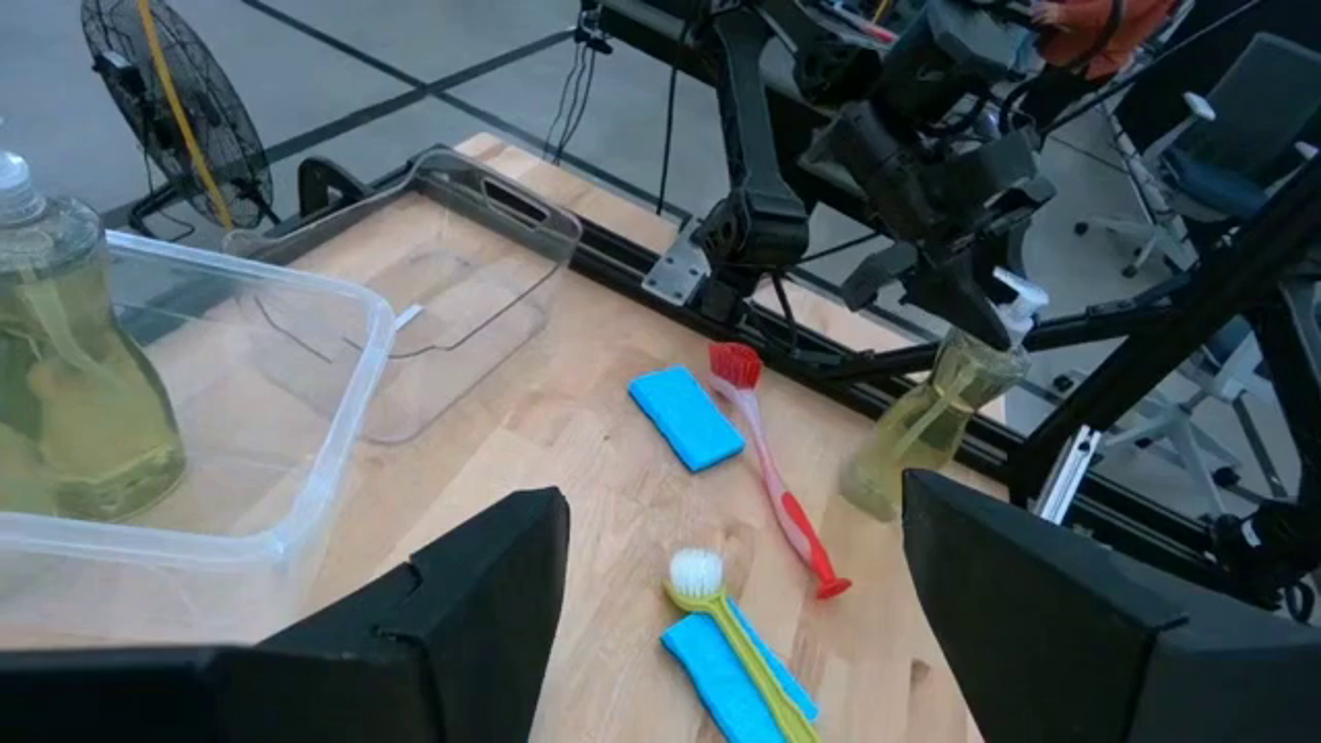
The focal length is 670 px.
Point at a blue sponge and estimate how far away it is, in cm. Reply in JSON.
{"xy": [671, 399], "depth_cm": 61.7}
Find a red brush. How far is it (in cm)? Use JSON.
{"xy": [735, 362], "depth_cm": 64.6}
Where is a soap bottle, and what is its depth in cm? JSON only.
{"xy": [915, 440], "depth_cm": 55.6}
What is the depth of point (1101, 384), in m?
0.61
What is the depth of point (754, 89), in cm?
67.4
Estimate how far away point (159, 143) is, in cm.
153.6
